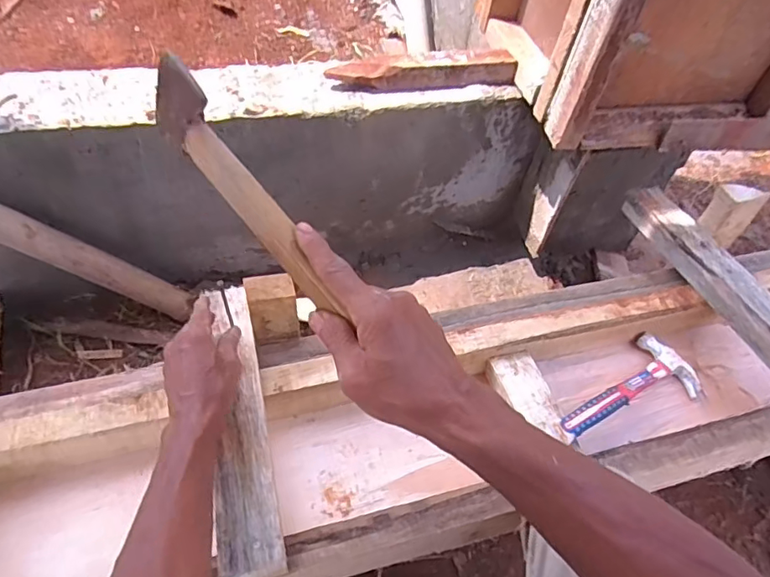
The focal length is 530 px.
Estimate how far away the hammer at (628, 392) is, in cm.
67.3
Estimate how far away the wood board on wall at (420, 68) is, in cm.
88.6
